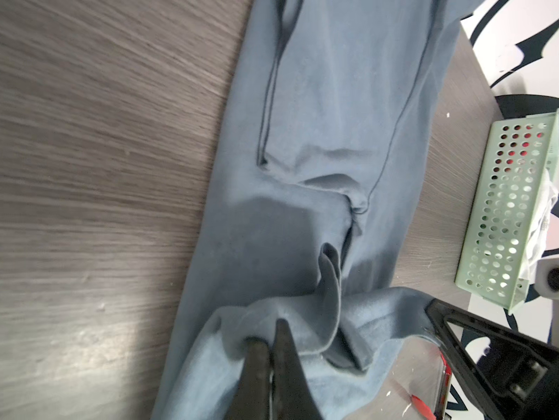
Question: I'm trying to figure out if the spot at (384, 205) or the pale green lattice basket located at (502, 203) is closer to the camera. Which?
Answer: the spot at (384, 205)

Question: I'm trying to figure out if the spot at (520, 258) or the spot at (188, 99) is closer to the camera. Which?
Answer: the spot at (188, 99)

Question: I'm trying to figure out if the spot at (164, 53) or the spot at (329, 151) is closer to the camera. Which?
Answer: the spot at (164, 53)

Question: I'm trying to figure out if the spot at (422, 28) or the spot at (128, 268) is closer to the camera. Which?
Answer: the spot at (128, 268)

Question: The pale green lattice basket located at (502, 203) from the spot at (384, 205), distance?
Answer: roughly 14.7 inches

